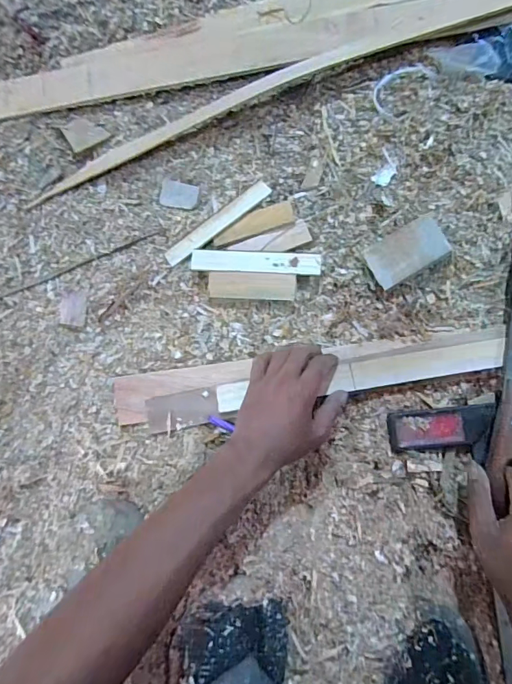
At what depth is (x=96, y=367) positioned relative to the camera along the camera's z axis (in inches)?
19.86

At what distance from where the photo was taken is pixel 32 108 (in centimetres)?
55.8

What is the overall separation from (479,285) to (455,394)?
13.2 centimetres

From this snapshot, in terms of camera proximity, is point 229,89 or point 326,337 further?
point 229,89

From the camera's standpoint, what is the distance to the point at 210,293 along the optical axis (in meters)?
0.51

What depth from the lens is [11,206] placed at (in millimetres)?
542

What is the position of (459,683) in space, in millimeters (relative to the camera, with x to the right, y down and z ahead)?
(199, 335, 410)

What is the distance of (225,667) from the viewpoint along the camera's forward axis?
0.41m

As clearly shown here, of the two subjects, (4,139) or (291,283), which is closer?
(291,283)

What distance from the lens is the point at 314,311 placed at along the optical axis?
500 mm

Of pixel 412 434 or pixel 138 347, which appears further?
pixel 138 347

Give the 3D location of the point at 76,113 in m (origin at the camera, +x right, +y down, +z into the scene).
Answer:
(-0.239, -0.304, 0.556)

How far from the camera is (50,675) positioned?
260mm

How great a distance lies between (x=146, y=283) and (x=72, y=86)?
294 millimetres

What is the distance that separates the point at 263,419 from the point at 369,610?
23.4cm

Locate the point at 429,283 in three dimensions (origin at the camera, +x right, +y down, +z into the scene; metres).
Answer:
(0.204, -0.068, 0.492)

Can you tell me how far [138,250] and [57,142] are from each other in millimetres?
193

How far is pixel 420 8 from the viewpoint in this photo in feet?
1.73

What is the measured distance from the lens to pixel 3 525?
0.47 metres

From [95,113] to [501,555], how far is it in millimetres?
684

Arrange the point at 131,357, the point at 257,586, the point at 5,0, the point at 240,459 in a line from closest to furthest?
the point at 240,459, the point at 257,586, the point at 131,357, the point at 5,0

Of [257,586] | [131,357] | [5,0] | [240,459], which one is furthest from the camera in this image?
[5,0]

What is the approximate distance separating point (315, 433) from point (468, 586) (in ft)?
0.81
